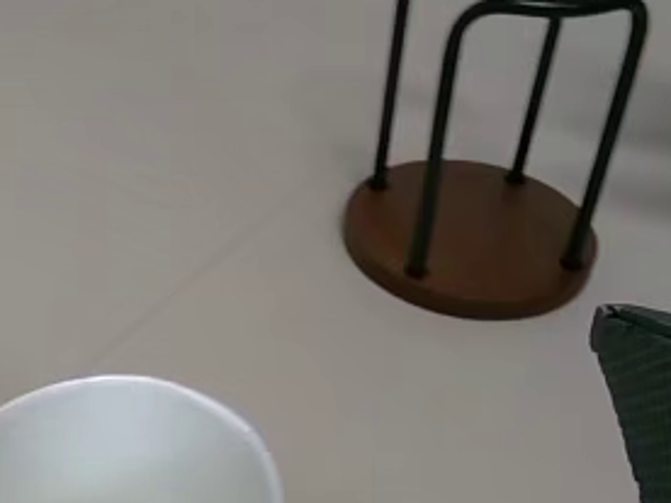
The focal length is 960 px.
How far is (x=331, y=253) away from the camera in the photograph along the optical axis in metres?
0.414

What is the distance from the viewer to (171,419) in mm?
218

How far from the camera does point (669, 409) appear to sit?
0.313ft

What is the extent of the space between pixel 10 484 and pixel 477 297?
0.713 feet

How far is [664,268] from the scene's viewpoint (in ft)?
1.386

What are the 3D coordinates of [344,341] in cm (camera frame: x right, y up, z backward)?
(0.2, -3.4, -37.2)

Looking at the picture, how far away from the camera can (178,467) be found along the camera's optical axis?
221mm

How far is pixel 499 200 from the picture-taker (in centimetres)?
43.5

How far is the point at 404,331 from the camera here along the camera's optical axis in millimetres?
379

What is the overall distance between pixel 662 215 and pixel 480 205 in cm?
8.4

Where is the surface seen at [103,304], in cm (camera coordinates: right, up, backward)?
(-9.2, -2.1, -37.4)

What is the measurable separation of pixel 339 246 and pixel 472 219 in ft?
0.187

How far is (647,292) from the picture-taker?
40.9 centimetres

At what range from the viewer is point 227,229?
16.60 inches

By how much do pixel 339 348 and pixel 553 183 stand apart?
0.155 metres

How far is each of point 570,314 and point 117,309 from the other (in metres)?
0.177

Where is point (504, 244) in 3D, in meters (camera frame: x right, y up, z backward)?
(0.067, 0.003, -0.410)
